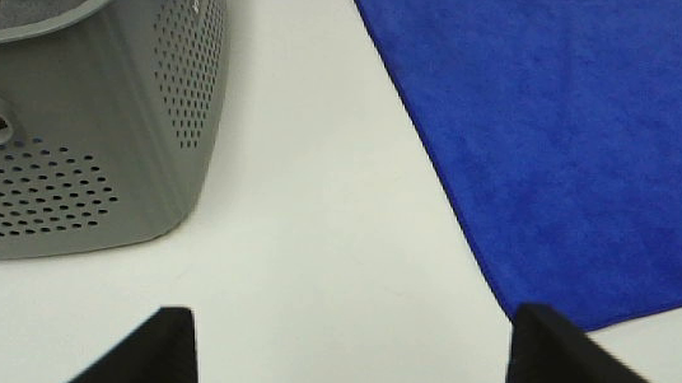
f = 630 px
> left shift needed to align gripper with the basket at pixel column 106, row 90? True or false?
true
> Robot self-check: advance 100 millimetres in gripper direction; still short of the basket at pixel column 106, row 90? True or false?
true
